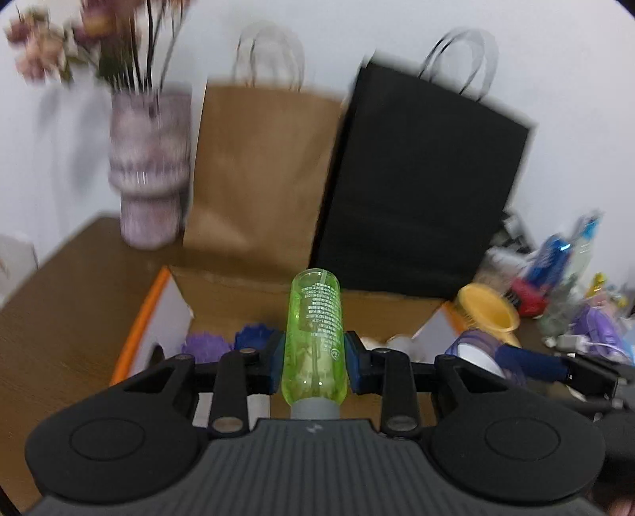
<question>How far are the spot at [104, 196] and the spot at [529, 344] from each other (cm)? Round it.</question>
<answer>86 centimetres</answer>
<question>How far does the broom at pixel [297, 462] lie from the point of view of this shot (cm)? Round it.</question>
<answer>The camera can't see the broom from here.</answer>
<question>What's the depth of the open cardboard box at pixel [158, 314] in this frame (cm)? Round it.</question>
<answer>24 centimetres</answer>
